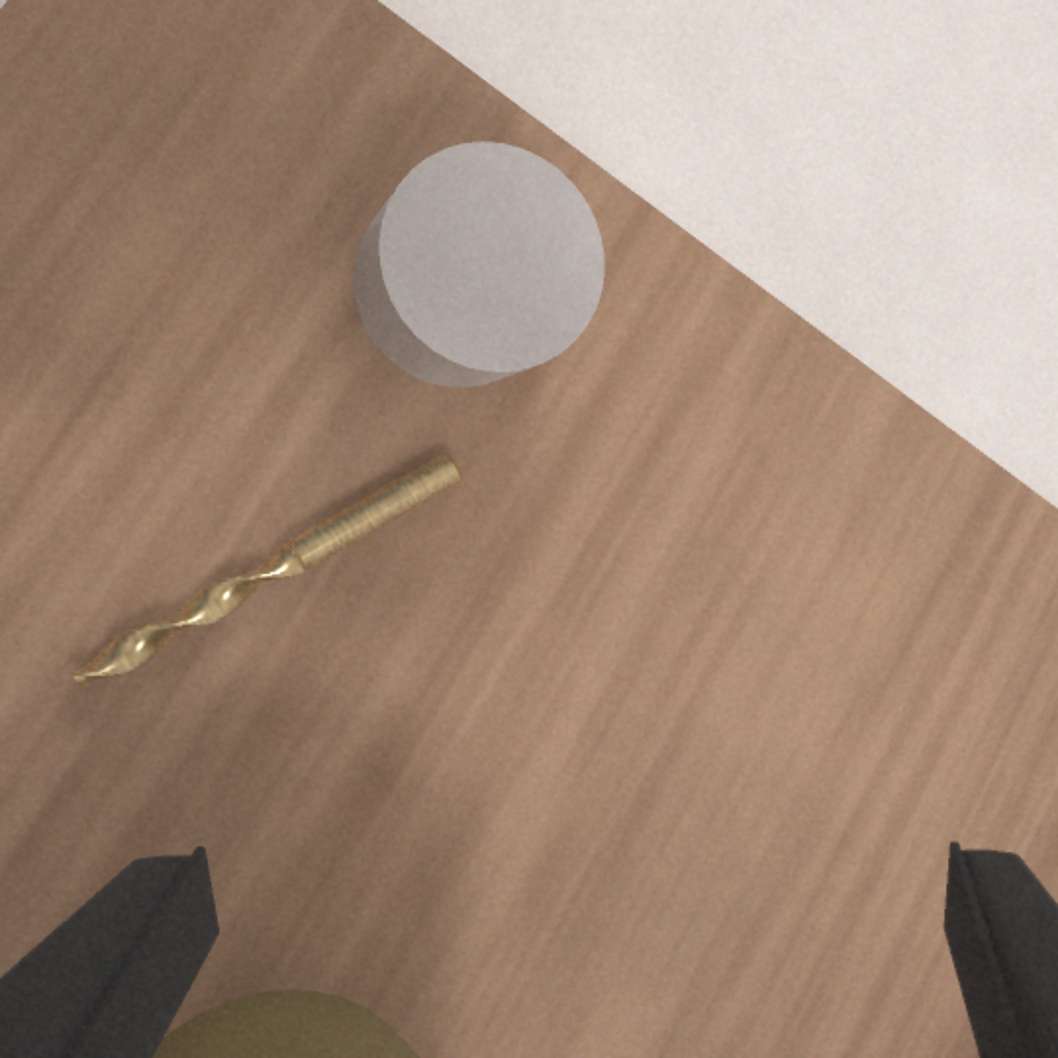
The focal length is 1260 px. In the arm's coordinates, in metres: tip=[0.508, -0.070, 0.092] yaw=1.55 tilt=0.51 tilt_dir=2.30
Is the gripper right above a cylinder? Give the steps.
Cylinder: pixel (479, 265)
Where the gripper would land: (384, 699)
Error right in the picture ≈ 0.010 m
Error up in the picture ≈ 0.064 m
Picture right, in the arm's axes = (cos(yaw), sin(yaw)) = (cos(1.55), sin(1.55)) = (0.021, 1.000)
Picture up, in the arm's axes = (-sin(yaw), cos(yaw)) = (-1.000, 0.021)
Move = error right * picture right + error up * picture up = 0.010 * (0.021, 1.000) + 0.064 * (-1.000, 0.021) = (-0.064, 0.011) m
Target = tip + move = (0.508, -0.070) + (-0.064, 0.011) = (0.444, -0.059) m
Distance to move = sqrt((-0.064)^2 + 0.011^2) = 0.065 m
Lined up (within 0.02 m)? 0.065 >= 0.02, so no
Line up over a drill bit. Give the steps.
Drill bit: pixel (279, 565)
Where the gripper would land: (384, 699)
Error right in the picture ≈ -0.015 m
Error up in the picture ≈ 0.022 m
Picture right, in the arm's axes = (cos(yaw), sin(yaw)) = (cos(1.55), sin(1.55)) = (0.021, 1.000)
Picture up, in the arm's axes = (-sin(yaw), cos(yaw)) = (-1.000, 0.021)
Move = error right * picture right + error up * picture up = -0.015 * (0.021, 1.000) + 0.022 * (-1.000, 0.021) = (-0.022, -0.015) m
Target = tip + move = (0.508, -0.070) + (-0.022, -0.015) = (0.486, -0.085) m
Distance to move = sqrt((-0.022)^2 + (-0.015)^2) = 0.027 m
Lined up before the move (within 0.02 m)? 0.027 >= 0.02, so no
